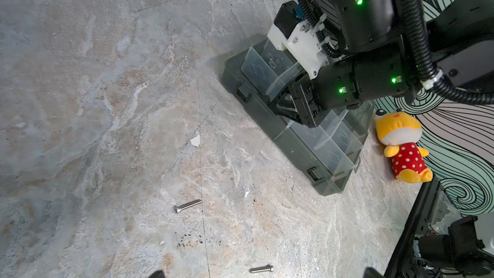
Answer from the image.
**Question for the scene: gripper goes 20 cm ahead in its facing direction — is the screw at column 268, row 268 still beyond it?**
No

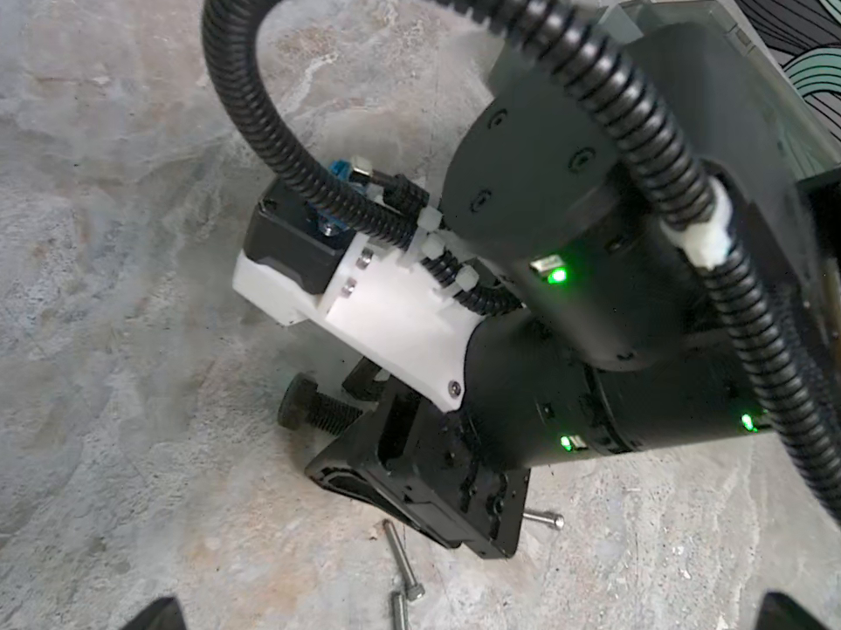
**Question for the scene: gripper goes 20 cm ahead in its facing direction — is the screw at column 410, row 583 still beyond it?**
No

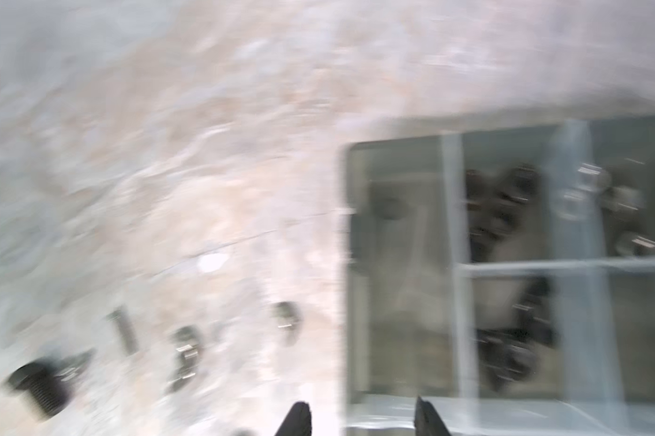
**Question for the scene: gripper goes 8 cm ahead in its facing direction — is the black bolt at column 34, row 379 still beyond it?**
Yes

